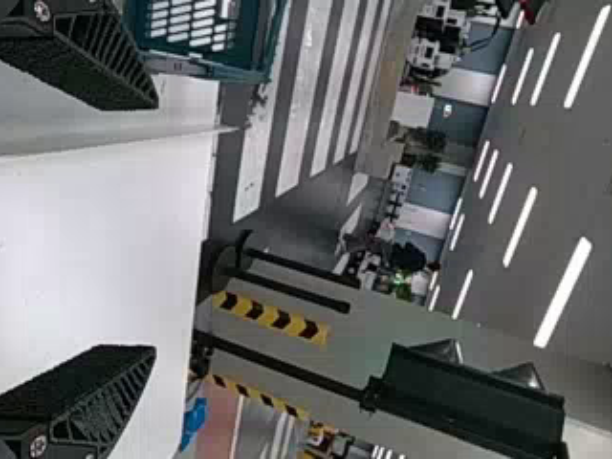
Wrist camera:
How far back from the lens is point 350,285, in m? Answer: Close to 3.028 meters.
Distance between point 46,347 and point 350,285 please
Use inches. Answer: They're about 104.4 inches apart.
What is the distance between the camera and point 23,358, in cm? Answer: Approximately 44.0 centimeters.
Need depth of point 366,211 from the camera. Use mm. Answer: The depth is 10192 millimeters.
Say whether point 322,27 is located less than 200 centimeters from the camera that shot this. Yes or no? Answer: no
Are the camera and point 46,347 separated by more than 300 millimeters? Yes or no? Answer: yes
